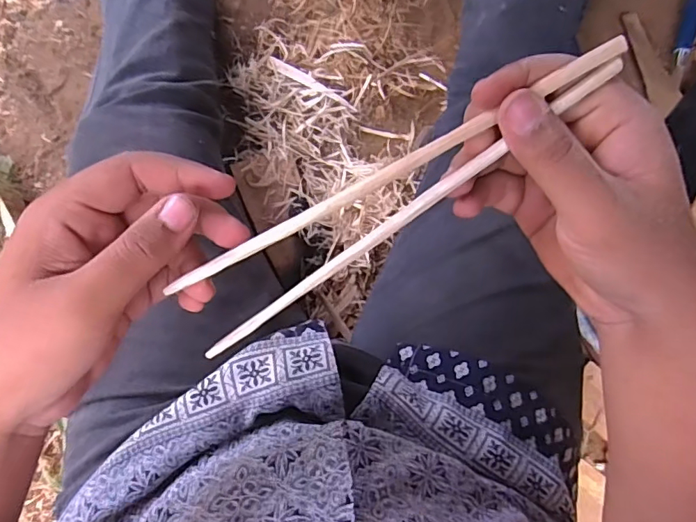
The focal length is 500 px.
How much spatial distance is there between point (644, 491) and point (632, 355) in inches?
3.08

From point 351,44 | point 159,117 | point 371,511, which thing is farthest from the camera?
point 351,44

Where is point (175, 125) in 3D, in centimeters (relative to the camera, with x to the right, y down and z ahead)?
(-18.3, -14.4, 53.2)

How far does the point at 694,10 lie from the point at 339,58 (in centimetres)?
49.8

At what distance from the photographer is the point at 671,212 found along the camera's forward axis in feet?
0.69

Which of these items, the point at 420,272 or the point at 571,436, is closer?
the point at 571,436

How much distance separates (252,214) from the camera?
0.63 metres

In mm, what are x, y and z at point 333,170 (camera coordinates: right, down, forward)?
(-20, -121, 669)

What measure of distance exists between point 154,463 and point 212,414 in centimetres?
5.5

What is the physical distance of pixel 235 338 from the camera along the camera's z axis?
9.81 inches

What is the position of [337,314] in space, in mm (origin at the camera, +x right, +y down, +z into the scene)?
(-12, 64, 591)

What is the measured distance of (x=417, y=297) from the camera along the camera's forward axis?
0.45 meters

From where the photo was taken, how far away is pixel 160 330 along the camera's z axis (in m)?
0.41

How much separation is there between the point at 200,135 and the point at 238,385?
0.31 metres

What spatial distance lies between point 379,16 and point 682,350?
62.8 cm

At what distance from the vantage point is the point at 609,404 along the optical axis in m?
0.28

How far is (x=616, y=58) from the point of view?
0.21 meters

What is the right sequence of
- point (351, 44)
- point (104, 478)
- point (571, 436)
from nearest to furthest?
point (104, 478), point (571, 436), point (351, 44)

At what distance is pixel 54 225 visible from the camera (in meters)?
0.21

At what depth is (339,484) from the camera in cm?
26.8

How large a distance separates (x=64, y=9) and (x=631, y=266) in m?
1.01

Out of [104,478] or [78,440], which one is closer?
[104,478]

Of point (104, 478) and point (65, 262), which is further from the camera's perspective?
point (104, 478)
